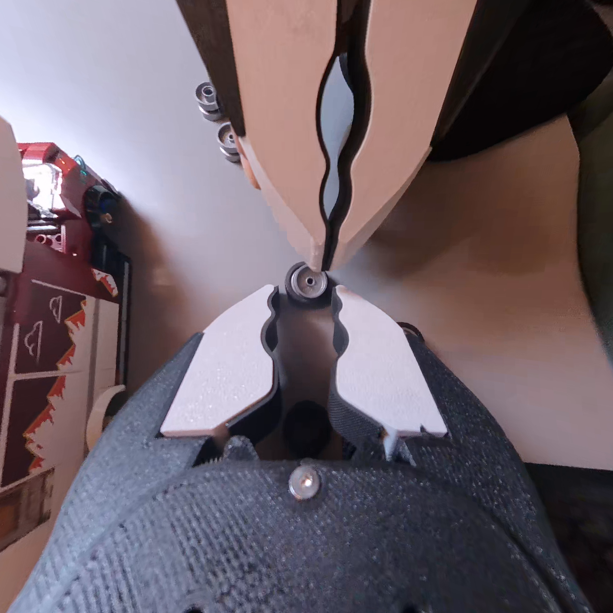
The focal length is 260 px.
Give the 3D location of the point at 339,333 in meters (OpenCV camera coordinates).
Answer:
(0.013, 0.010, 0.100)

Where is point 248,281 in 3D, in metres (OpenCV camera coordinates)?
(-0.033, -0.014, 0.148)

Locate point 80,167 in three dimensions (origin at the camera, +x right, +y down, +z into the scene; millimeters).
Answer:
(-108, -66, 123)

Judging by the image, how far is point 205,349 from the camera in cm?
8.6

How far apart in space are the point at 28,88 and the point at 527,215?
0.33m

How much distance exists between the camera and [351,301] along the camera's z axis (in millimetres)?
112

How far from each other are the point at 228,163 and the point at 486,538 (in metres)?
0.19

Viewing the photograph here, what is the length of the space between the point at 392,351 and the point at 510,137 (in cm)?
19.4

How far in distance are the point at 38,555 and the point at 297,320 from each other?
0.412 feet

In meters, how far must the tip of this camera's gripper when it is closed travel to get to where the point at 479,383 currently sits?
0.11

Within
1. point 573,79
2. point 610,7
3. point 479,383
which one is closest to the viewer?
point 479,383

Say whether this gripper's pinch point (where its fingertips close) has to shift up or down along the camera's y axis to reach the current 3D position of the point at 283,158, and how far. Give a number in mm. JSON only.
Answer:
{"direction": "up", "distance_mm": 37}

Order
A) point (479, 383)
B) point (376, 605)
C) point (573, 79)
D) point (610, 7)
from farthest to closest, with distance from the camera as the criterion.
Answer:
point (610, 7)
point (573, 79)
point (479, 383)
point (376, 605)

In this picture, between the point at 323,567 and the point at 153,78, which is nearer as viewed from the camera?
the point at 323,567

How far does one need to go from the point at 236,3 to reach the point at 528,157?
8.07 inches

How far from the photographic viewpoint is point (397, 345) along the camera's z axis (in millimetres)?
89

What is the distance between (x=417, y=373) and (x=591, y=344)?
15.5 centimetres

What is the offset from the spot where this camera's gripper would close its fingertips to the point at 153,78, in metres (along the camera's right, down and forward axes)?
(-0.100, -0.140, 0.024)

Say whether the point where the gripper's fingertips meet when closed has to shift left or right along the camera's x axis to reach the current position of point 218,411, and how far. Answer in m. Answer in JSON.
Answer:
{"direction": "left", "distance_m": 0.023}

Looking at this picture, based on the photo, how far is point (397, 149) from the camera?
81 mm

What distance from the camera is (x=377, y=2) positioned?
6.2 cm

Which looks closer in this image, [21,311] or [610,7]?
[21,311]

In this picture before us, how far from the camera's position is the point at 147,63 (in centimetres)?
17.0

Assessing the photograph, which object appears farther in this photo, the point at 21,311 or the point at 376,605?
the point at 21,311

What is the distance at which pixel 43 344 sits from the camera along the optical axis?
0.294 feet

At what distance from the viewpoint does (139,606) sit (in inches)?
1.43

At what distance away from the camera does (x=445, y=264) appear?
0.516ft
